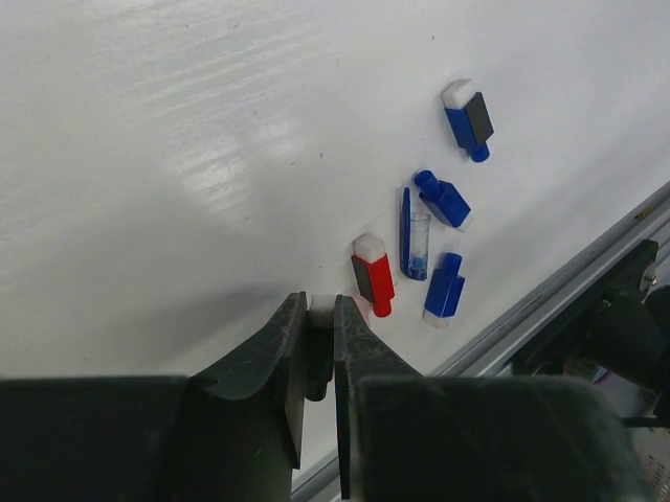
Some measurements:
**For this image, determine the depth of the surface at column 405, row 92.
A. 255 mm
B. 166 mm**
B.

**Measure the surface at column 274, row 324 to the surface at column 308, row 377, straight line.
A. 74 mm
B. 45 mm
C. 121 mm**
B.

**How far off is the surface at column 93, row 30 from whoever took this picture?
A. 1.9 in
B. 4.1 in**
B.

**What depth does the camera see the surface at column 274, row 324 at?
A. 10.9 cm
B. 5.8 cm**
A.

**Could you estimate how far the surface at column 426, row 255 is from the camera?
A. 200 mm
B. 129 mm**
A.

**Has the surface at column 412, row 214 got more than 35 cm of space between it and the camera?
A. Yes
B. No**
B.

